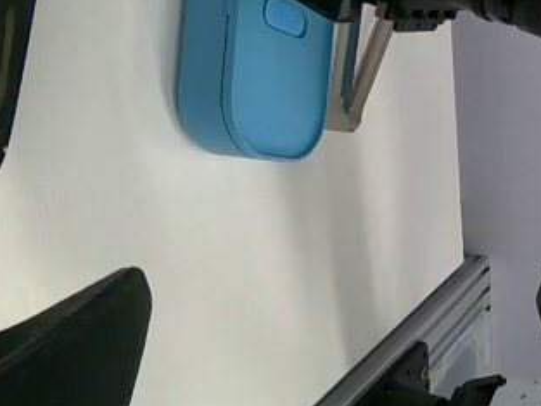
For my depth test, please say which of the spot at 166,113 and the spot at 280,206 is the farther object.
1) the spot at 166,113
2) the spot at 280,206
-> 2) the spot at 280,206
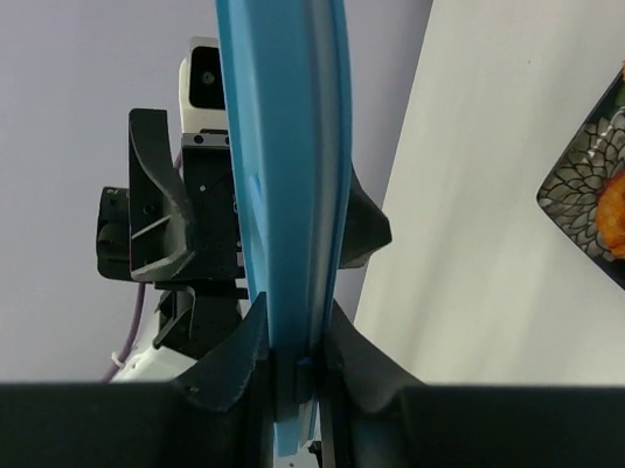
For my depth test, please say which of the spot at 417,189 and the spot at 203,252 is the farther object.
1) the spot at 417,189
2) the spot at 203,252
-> 1) the spot at 417,189
